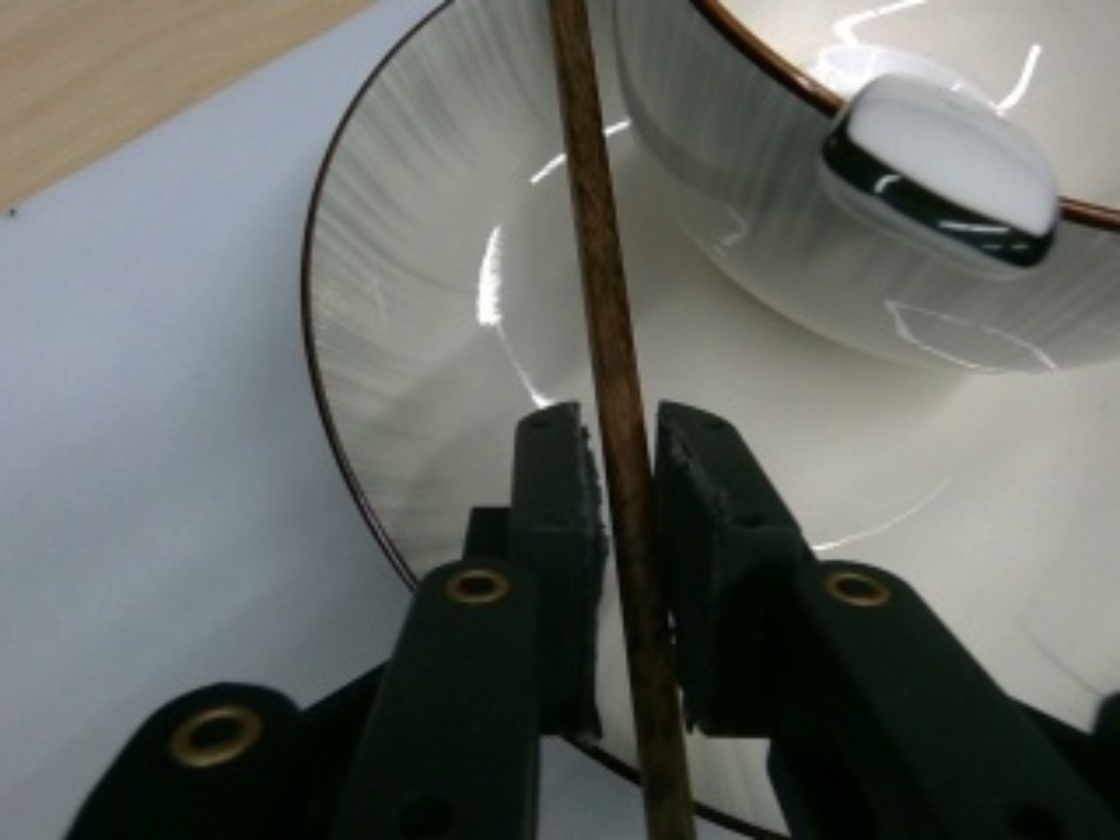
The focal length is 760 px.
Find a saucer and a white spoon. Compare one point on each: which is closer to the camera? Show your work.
Saucer: pixel (407, 264), depth: about 13.7 cm
White spoon: pixel (939, 159), depth: about 5.4 cm
Compare the depths: 5.4 < 13.7
Answer: white spoon
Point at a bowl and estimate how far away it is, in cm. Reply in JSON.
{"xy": [932, 246], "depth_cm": 5.3}
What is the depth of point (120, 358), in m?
0.14
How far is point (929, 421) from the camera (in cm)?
14.7
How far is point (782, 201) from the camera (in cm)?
9.2
